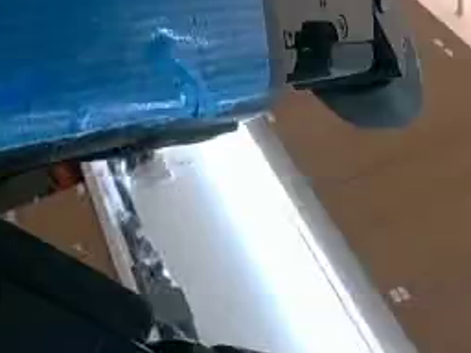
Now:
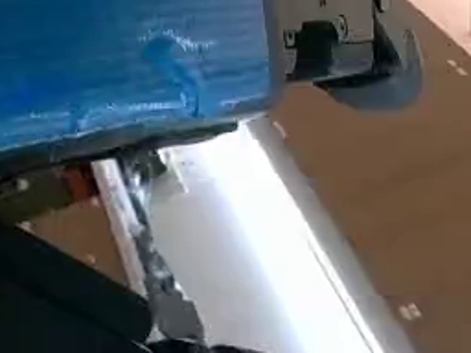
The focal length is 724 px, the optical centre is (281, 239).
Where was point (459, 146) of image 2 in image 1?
[447, 127]
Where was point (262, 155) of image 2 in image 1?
[249, 139]
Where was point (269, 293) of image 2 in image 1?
[258, 278]
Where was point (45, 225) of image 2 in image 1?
[28, 213]
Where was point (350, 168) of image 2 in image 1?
[338, 151]
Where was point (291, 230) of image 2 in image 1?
[280, 215]
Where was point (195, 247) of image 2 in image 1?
[183, 233]
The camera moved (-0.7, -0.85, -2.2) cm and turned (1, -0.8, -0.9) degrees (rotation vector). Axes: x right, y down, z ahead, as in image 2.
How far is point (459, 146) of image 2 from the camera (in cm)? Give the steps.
In image 1: (447, 127)
Lens distortion: small
Corrected for the turn = (447, 127) rotated by (-1, 0.8, 0.9) degrees = (459, 142)
Shift in y = 142 - 146 = -4 px, too small to triangulate
Depth ≈ 272.5 cm
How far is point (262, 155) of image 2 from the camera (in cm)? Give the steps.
In image 1: (249, 139)
Lens distortion: small
Corrected for the turn = (249, 139) rotated by (-1, 0.8, 0.9) degrees = (261, 151)
Shift in y = 151 - 155 = -4 px, too small to triangulate
Depth ≈ 314.2 cm
